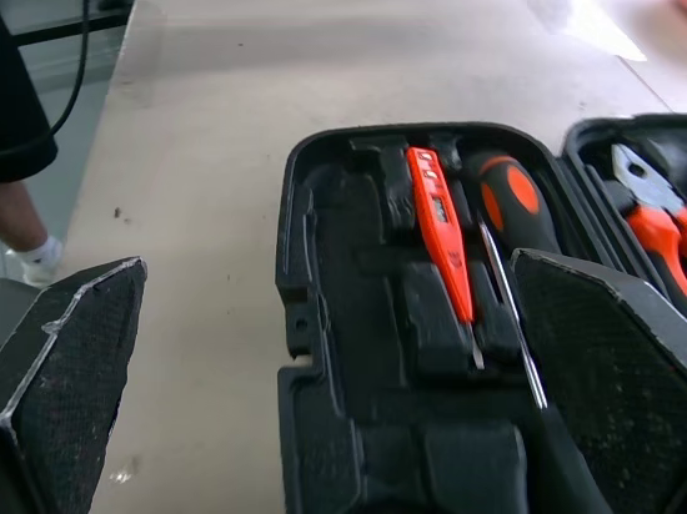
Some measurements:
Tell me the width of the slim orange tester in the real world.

17 millimeters

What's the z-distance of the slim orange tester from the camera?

217 millimeters

